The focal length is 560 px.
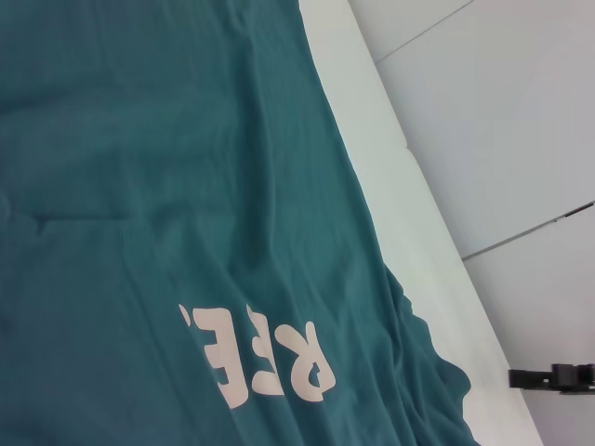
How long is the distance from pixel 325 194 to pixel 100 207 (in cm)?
28.0

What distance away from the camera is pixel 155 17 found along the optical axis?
0.417m

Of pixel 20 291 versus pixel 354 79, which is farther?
pixel 354 79

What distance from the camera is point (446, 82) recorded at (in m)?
0.940

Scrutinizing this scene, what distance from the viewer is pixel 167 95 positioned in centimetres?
38.3

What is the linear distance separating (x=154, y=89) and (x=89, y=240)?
0.143m

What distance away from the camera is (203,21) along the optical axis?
1.578 ft

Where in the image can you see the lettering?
[266, 354]

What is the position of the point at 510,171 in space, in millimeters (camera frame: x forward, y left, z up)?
(880, -337, 86)

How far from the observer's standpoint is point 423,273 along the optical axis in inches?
27.31

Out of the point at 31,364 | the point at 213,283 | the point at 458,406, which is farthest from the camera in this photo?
the point at 458,406

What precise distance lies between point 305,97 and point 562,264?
48.6 cm

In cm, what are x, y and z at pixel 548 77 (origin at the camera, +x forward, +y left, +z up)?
(86.0, -38.4, 22.5)

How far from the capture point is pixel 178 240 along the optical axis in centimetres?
32.5

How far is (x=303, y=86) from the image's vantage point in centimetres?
61.7

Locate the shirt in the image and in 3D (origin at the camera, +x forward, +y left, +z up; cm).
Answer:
(140, 186), at (31.9, 8.5, 2.3)

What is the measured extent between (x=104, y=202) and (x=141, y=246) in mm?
29

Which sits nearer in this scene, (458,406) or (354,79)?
(458,406)

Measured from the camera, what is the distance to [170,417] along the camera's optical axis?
0.870 feet
